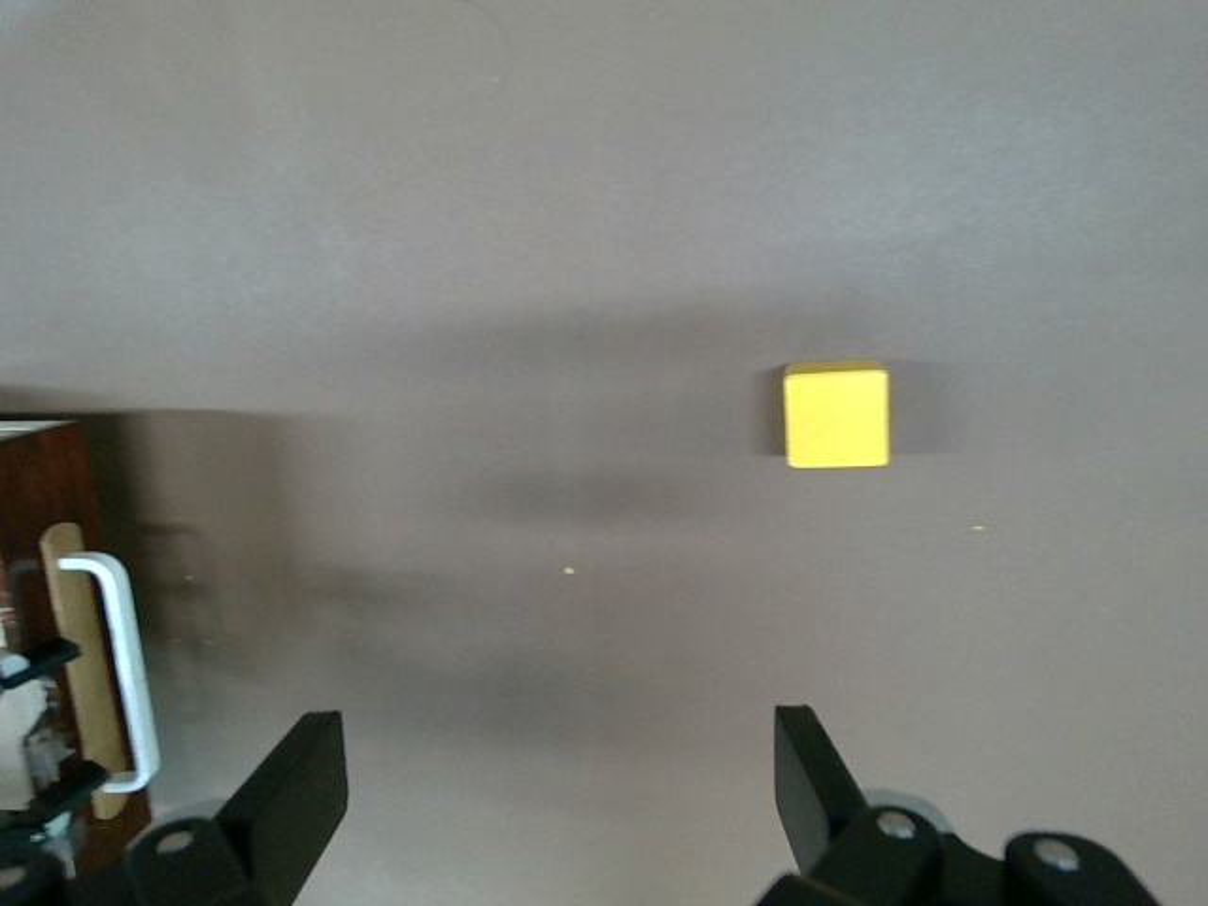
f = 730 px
### Can you estimate how wide the small bright-yellow cube at (x=837, y=401) actually is?
5.0 cm

### depth from camera for the white handle at (x=106, y=567)
45.1 cm

### what is distance of the small bright-yellow cube at (x=837, y=401) to the camera
36.9 cm

